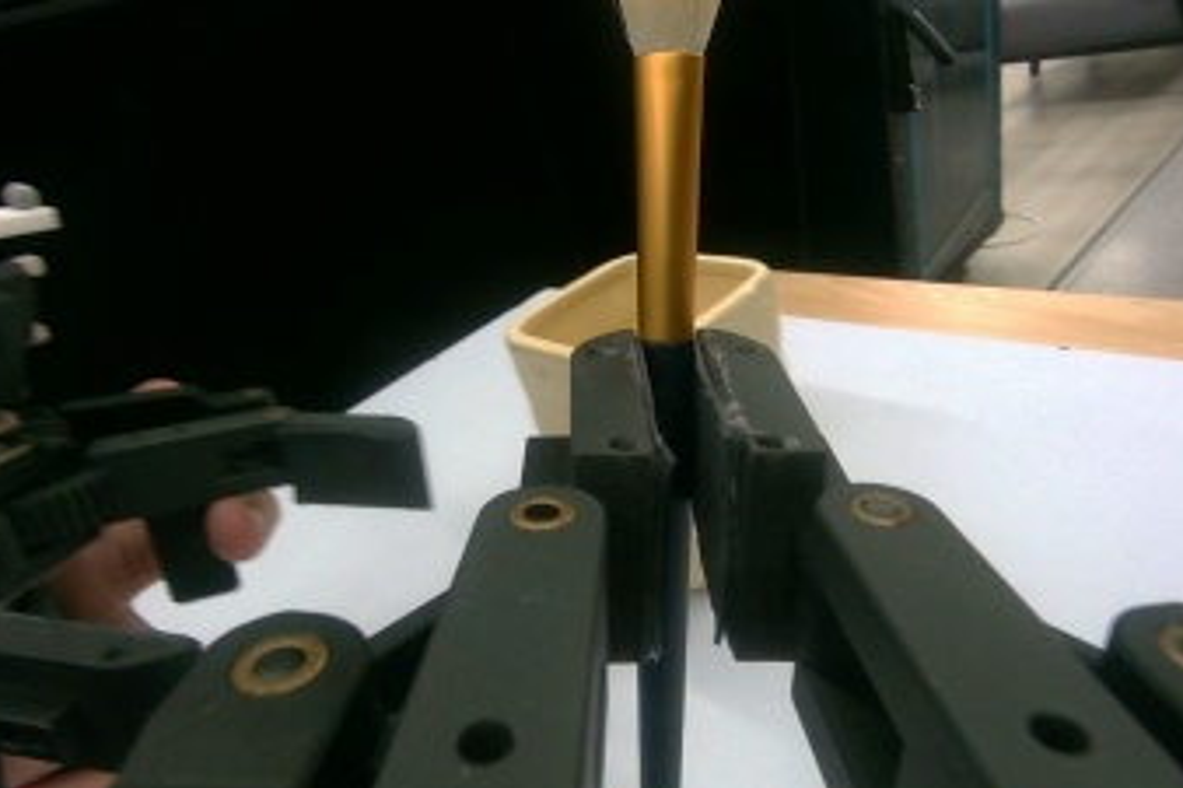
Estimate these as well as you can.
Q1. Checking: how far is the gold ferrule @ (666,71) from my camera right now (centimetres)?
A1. 8.7

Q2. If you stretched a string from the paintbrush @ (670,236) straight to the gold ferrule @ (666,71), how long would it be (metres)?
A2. 0.019

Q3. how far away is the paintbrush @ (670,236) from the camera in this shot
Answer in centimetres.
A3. 8.7

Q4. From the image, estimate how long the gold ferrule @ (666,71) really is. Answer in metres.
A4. 0.033

